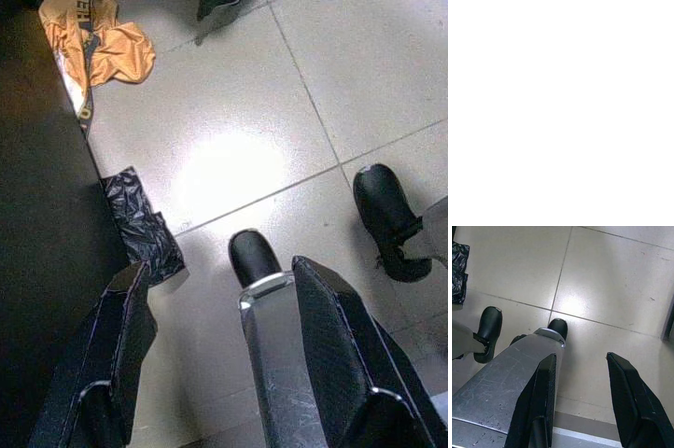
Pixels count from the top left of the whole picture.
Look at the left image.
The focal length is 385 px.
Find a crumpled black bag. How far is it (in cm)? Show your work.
Pixel: (143, 225)
Edges: (112, 176), (166, 279)
Apparent size = √((166 − 112)² + (279 − 176)²) = 116 px
Real size ≈ 20.2 cm
Depth = focal length × real size ÷ apparent size = 385 × 20.2 ÷ 116 = 67.0 cm
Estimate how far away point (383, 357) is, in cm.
7.1
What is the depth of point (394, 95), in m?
0.63
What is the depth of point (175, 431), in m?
0.66
